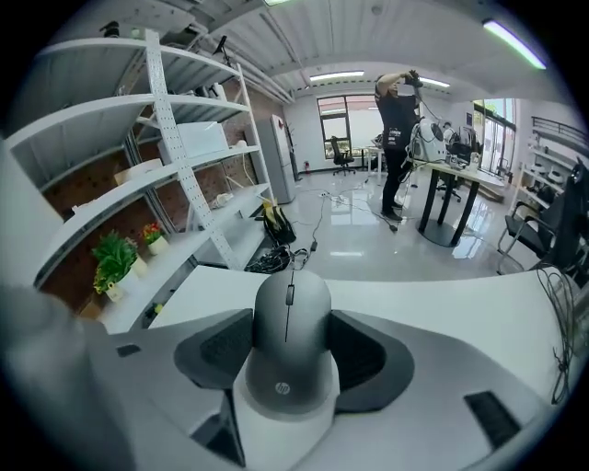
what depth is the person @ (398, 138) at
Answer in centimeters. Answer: 98.9 cm
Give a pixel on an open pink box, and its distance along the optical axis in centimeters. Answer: I'd need a view that shows the open pink box, and this one doesn't.
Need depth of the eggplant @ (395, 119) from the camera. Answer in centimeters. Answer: I can't answer that: there isn't an eggplant in the photo.
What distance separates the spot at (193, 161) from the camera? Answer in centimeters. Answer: 66.2 cm
